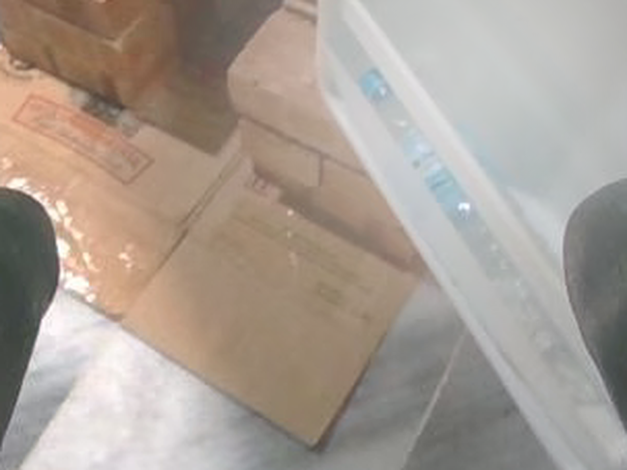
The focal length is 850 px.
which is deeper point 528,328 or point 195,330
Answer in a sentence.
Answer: In this photo, of point 528,328 and point 195,330, the more distant one is point 195,330.
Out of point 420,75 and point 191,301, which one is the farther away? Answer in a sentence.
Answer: In terms of distance to the camera, between point 420,75 and point 191,301 the larger belongs to point 191,301.
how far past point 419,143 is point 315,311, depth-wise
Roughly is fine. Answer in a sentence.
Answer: Relative to the camera, point 315,311 is deeper than point 419,143 by 31 cm.
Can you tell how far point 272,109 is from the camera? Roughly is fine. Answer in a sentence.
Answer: The estimated depth of point 272,109 from the camera is 78 cm.
